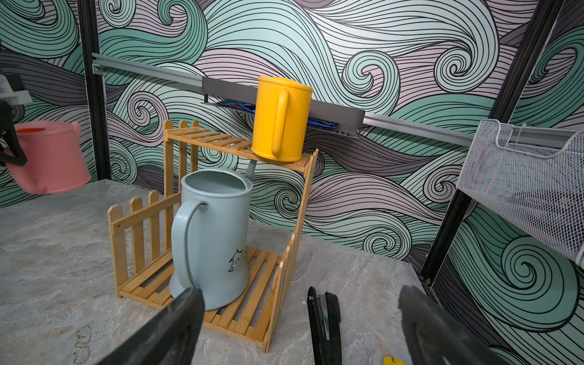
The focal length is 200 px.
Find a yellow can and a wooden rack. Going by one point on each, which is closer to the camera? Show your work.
Yellow can: at (283, 104), depth: about 30.0 cm
Wooden rack: at (144, 286), depth: about 38.6 cm
Comparison: 30.0 < 38.6
Closer to the camera: yellow can
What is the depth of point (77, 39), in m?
0.638
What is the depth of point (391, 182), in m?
0.619
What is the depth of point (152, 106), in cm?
70.5
